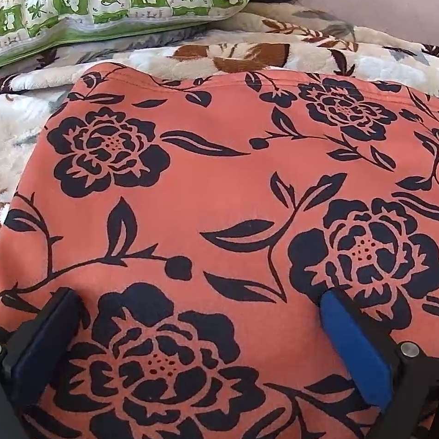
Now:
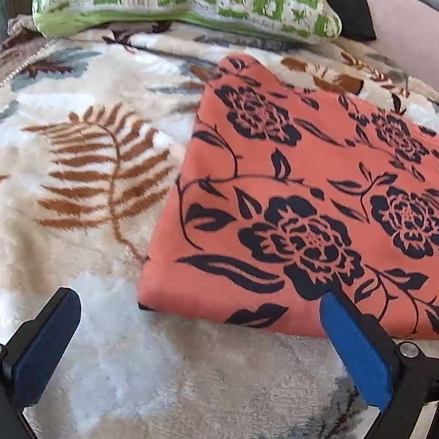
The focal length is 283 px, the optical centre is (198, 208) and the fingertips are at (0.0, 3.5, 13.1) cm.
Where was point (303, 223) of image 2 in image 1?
[149, 337]
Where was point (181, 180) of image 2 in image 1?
out of view
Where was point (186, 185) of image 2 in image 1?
out of view
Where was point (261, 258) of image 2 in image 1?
[65, 403]
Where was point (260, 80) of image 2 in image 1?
[123, 91]
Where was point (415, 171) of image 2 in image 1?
[377, 154]
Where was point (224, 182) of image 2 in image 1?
[35, 288]
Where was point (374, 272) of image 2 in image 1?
[286, 394]
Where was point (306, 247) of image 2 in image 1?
[142, 380]
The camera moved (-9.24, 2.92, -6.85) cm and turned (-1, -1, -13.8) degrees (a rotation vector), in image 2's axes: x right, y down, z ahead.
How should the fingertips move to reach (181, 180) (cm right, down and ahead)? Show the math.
Match in image 1: out of view, so can't triangulate
Depth by eye ≈ 16.5 cm
Right of the camera = (x − centre x) × depth / focal length = (181 − 198) × 16.5 / 283 = -1.0 cm
Down from the camera = (y − centre y) × depth / focal length = (180 − 208) × 16.5 / 283 = -1.6 cm
From the fingertips = (right, down, depth) − fingertips = (-1.0, -1.6, 16.5) − (0.0, 3.5, 13.1) = (-1.0, -5.1, 3.4) cm
Would the fingertips close on that exact spot? no
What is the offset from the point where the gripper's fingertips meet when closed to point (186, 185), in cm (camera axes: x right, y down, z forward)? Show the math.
Match in image 1: out of view, so can't triangulate
Depth by eye ≈ 16.2 cm
Right of the camera = (x − centre x) × depth / focal length = (186 − 198) × 16.2 / 283 = -0.7 cm
Down from the camera = (y − centre y) × depth / focal length = (185 − 208) × 16.2 / 283 = -1.3 cm
From the fingertips = (right, down, depth) − fingertips = (-0.7, -1.3, 16.2) − (0.0, 3.5, 13.1) = (-0.7, -4.8, 3.1) cm
Would the fingertips close on that exact spot? no
